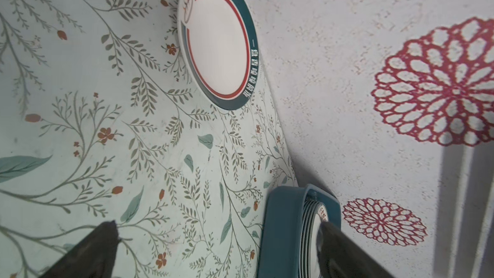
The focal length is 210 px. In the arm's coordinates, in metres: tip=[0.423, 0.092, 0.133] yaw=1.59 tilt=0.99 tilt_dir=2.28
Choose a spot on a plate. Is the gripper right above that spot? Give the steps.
Plate: at (216, 29)
Going straight down, the gripper lands at: (95, 188)
Gap right in the image ~ 0.145 m
Gap up in the image ~ 0.179 m
Image right, in the arm's axes = (cos(yaw), sin(yaw)) = (cos(1.59), sin(1.59)) = (-0.019, 1.000)
Image up, in the arm's axes = (-sin(yaw), cos(yaw)) = (-1.000, -0.019)
Move = gap right * image right + gap up * image up = 0.145 * (-0.019, 1.000) + 0.179 * (-1.000, -0.019) = (-0.182, 0.142) m
Target = tip + move = (0.423, 0.092) + (-0.182, 0.142) = (0.241, 0.234) m
Length of the move = sqrt((-0.182)**2 + 0.142**2) = 0.231 m
Lined up (within 0.02 m)? 0.231 >= 0.02, so no
